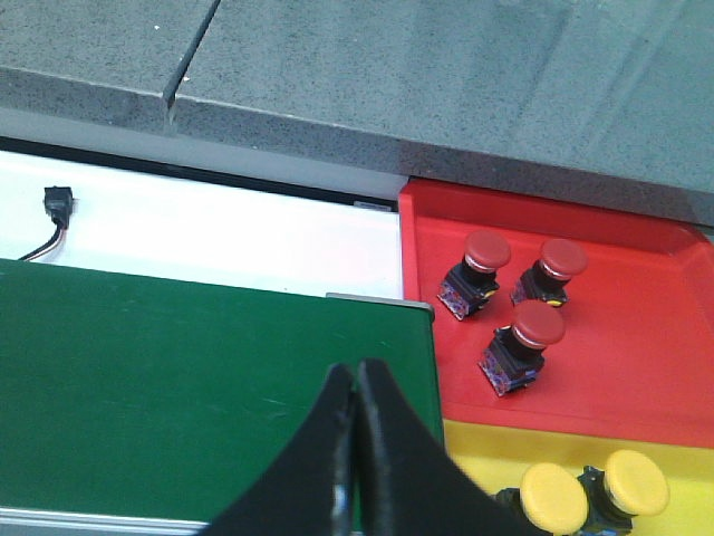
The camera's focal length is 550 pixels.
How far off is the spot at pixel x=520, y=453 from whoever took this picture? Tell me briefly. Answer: Approximately 0.393 m.
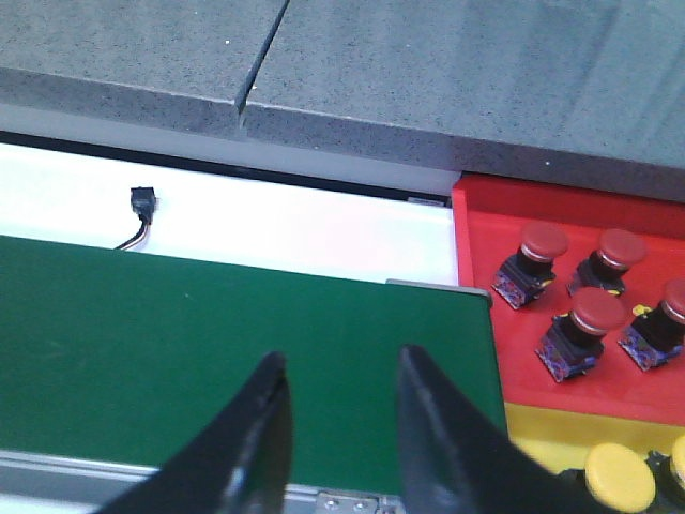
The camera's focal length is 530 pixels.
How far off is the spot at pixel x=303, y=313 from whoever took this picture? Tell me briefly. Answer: Approximately 0.360 m.
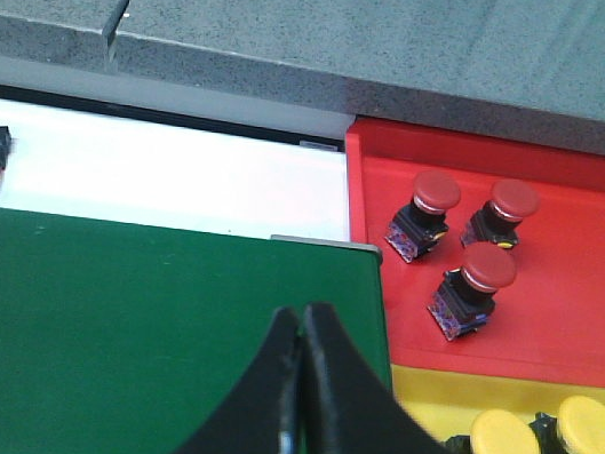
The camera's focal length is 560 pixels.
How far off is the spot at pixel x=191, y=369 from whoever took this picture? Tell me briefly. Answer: Approximately 0.315 m.
